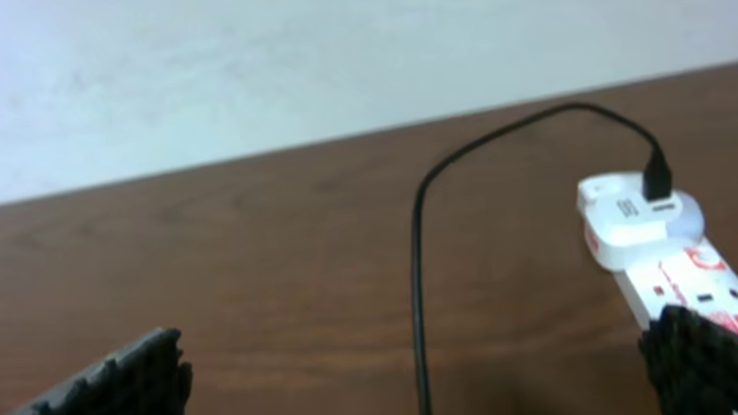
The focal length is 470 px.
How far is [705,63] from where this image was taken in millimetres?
517

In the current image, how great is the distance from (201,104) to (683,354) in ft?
1.924

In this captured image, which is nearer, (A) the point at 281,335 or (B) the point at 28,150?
(A) the point at 281,335

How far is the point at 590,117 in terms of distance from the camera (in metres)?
0.494

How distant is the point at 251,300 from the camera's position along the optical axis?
413mm

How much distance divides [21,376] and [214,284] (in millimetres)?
167

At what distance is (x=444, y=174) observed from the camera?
48.2cm

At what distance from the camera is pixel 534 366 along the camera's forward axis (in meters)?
0.295

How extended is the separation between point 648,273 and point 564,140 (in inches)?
8.31

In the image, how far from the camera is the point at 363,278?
0.397 meters

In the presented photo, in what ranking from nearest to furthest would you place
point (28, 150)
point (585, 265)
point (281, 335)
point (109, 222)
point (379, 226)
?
1. point (585, 265)
2. point (281, 335)
3. point (379, 226)
4. point (109, 222)
5. point (28, 150)

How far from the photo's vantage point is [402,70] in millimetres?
554

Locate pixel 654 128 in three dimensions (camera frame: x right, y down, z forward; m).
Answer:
(0.284, -0.078, 0.448)

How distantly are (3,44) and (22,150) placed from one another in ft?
0.483

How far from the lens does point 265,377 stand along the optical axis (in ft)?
1.135

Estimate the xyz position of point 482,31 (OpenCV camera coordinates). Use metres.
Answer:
(0.129, -0.200, 0.520)

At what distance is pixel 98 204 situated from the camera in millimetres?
628

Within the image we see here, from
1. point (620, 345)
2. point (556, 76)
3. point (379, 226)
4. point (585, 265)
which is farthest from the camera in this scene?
point (556, 76)

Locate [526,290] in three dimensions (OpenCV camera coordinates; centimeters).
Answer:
(11.6, 6.1, 34.2)

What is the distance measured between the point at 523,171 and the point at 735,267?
192 millimetres

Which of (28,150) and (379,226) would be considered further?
(28,150)

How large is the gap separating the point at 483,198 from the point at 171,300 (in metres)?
0.300

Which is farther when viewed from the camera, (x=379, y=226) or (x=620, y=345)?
(x=379, y=226)
